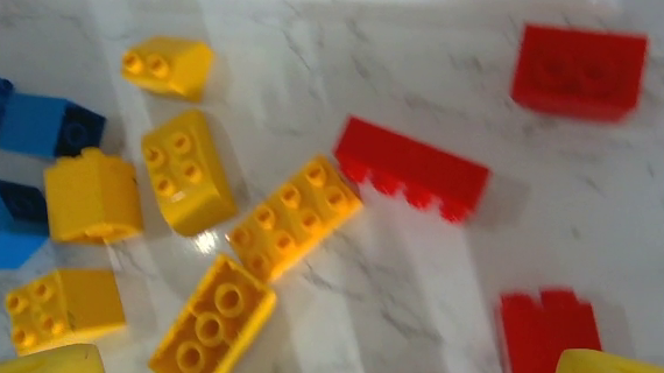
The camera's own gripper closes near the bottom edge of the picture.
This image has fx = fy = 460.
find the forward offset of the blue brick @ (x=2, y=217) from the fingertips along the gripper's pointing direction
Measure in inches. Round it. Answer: 5 inches
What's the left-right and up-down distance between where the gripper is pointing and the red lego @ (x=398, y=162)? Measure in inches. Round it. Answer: Right by 1 inch and up by 0 inches
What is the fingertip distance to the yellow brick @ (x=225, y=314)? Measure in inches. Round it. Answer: 5 inches
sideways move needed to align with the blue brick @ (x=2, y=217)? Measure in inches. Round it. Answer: Left by 7 inches
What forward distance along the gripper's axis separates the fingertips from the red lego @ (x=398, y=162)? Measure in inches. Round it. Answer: 4 inches
